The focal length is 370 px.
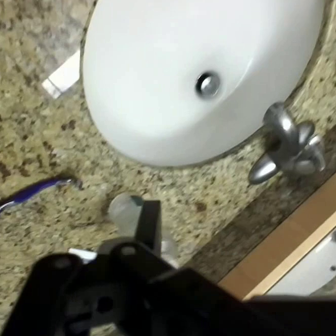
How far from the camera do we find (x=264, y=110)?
62.1 cm

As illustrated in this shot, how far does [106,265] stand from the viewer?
11.5 cm

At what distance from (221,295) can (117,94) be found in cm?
43.7

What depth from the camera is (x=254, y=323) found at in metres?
0.075

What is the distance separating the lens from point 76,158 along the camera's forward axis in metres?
0.514

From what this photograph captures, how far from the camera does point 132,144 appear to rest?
53.9 cm

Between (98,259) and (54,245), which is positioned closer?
(98,259)

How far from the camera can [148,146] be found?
554 millimetres

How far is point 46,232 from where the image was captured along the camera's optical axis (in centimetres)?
54.7

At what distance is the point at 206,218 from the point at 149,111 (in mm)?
237

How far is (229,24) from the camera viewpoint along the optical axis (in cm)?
52.5

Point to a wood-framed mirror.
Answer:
(326,190)

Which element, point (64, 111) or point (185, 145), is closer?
point (64, 111)

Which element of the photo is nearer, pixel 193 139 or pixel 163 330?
pixel 163 330

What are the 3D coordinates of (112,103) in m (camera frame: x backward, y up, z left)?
(-0.500, 0.085, 0.072)

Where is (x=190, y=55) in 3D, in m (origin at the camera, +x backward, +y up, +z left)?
(-0.520, 0.156, -0.031)

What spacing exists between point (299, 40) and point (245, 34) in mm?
104

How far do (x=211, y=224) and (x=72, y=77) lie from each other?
359 millimetres
